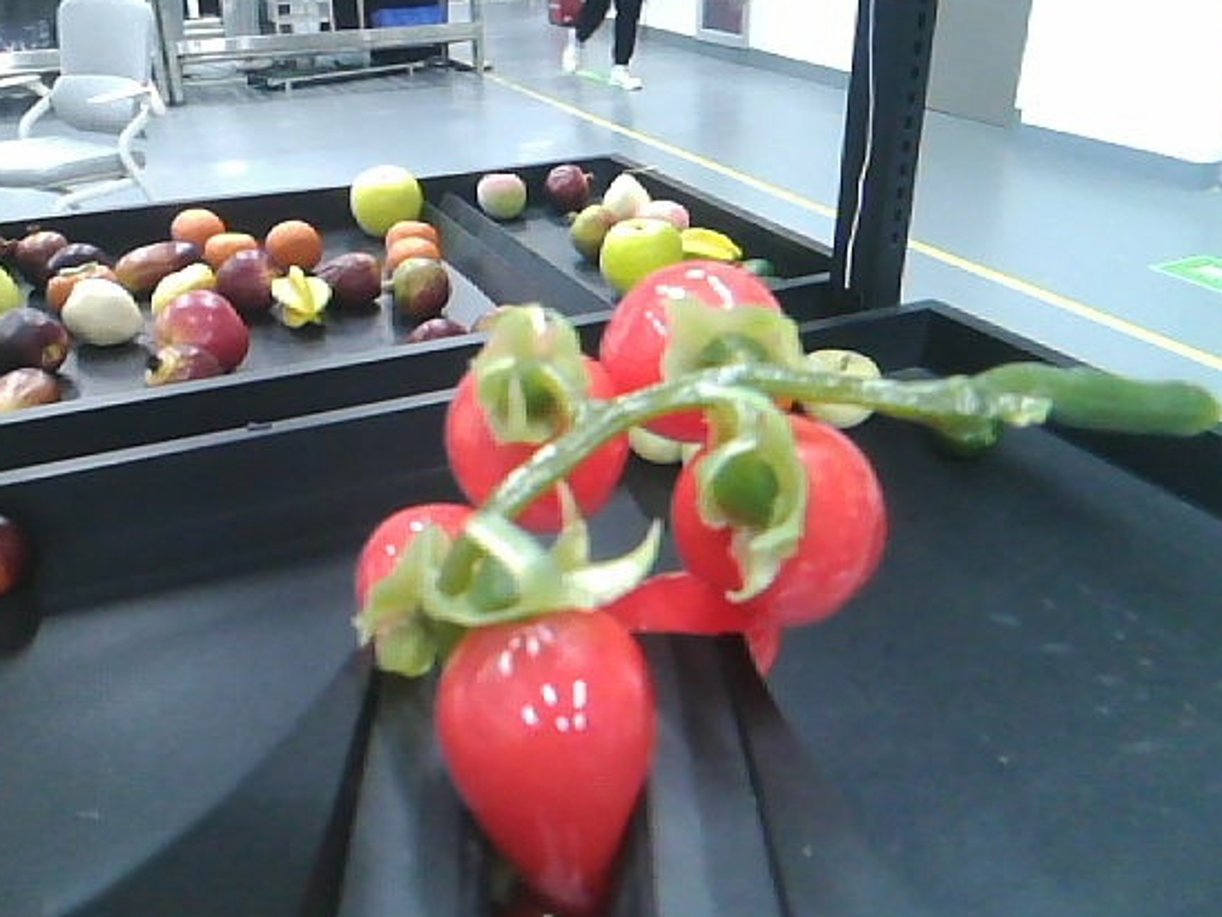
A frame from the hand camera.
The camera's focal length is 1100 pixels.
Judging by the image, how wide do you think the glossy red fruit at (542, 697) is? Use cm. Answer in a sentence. To grasp the glossy red fruit at (542, 697), the gripper must open about 1.7 centimeters.
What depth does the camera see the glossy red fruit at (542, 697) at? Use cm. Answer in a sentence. The glossy red fruit at (542, 697) has a depth from the camera of 8.9 centimeters.
